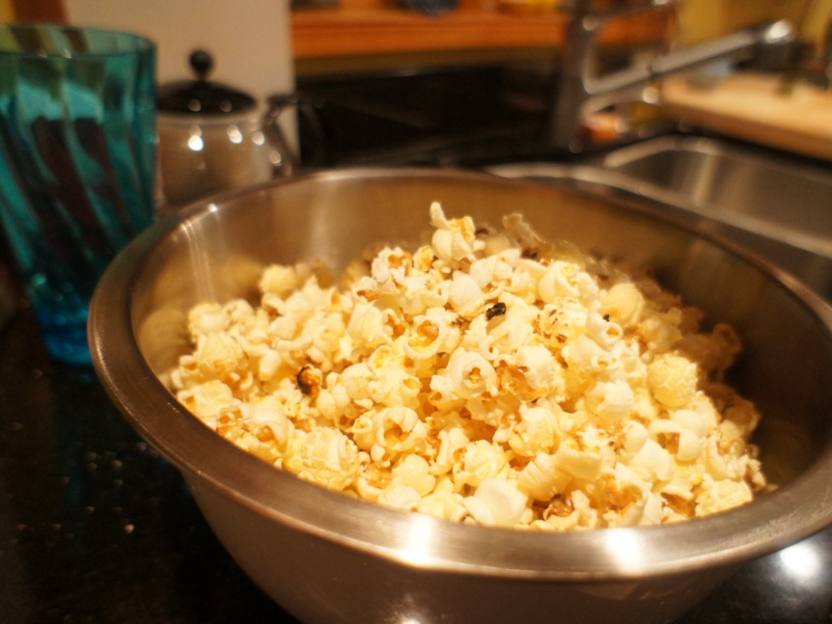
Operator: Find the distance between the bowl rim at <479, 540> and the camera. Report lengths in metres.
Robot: 0.250
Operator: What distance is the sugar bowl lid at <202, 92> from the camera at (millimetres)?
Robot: 588
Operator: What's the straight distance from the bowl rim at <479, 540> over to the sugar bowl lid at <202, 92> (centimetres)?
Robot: 47.5
